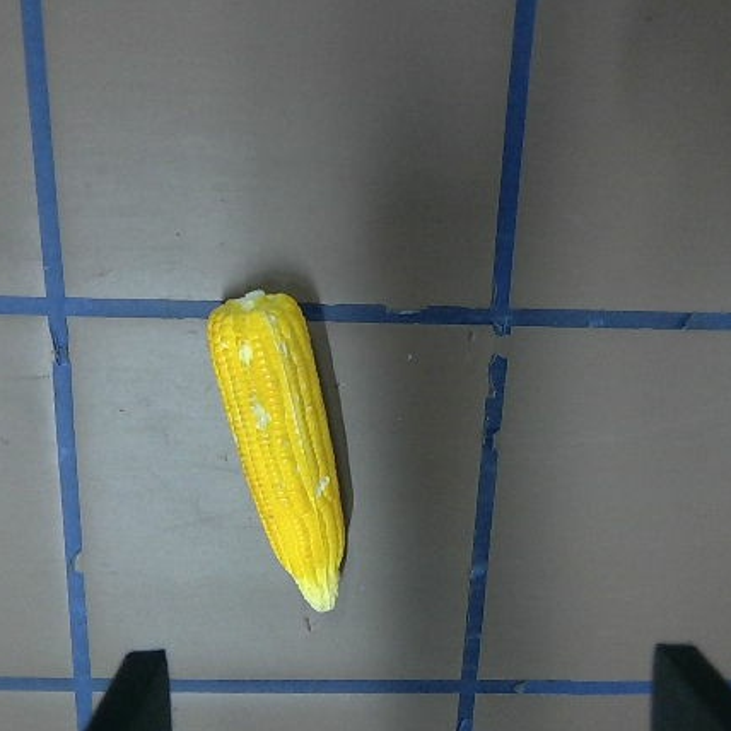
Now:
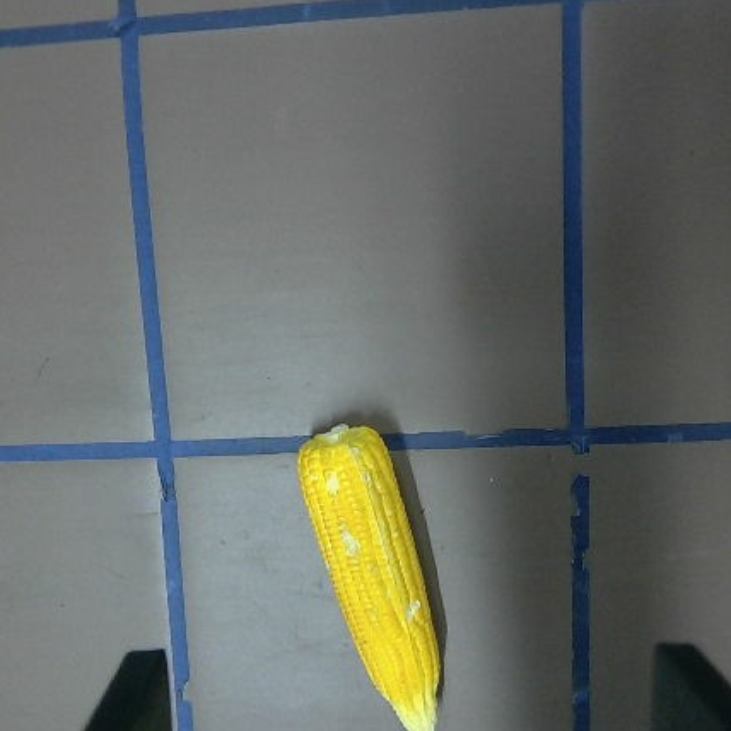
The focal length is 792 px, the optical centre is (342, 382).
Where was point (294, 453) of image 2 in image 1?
[203, 318]
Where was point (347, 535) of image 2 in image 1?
[258, 408]
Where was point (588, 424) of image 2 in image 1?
[512, 305]
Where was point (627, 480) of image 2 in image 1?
[545, 364]
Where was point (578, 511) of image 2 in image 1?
[493, 392]
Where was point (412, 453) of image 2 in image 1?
[330, 325]
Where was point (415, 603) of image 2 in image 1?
[325, 479]
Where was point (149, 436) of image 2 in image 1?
[39, 291]
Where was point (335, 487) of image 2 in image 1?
[248, 357]
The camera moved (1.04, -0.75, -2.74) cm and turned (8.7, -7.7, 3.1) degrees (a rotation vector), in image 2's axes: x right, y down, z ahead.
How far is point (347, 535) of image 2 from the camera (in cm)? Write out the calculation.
Same point in image 1: (258, 408)
Lens distortion: small
Without the rotation = (258, 408) rotated by (-8.7, 7.7, -3.1) degrees = (369, 531)
Shift in x = 369 - 347 = 22 px
Pixels from centre = 369 - 342 = 27 px
Depth = (focal length × move right - pixels from centre × move ahead) / shift = (792 × 1.04 - 27 × (-2.74)) / 22 = (823.68 - (-73.98)) / 22 = 897.66 / 22 = 40.8 cm
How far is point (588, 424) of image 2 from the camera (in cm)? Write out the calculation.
Same point in image 1: (512, 305)
Lens distortion: small
Without the rotation = (512, 305) rotated by (-8.7, 7.7, -3.1) degrees = (625, 413)
Shift in x = 625 - 588 = 37 px
Pixels from centre = 625 - 342 = 283 px
Depth = (focal length × move right - pixels from centre × move ahead) / shift = (792 × 1.04 - 283 × (-2.74)) / 37 = (823.68 - (-775.42)) / 37 = 1599.1 / 37 = 43.2 cm
